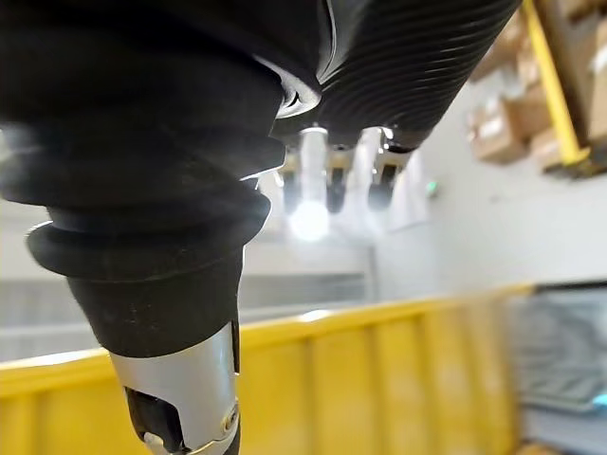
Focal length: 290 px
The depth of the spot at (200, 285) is 2.6 in.
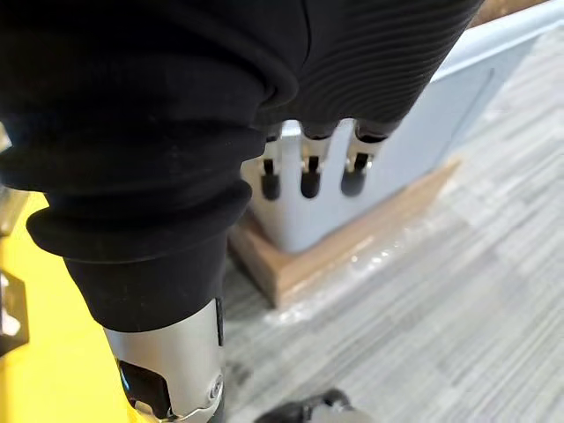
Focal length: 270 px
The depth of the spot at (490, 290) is 23.7 in.
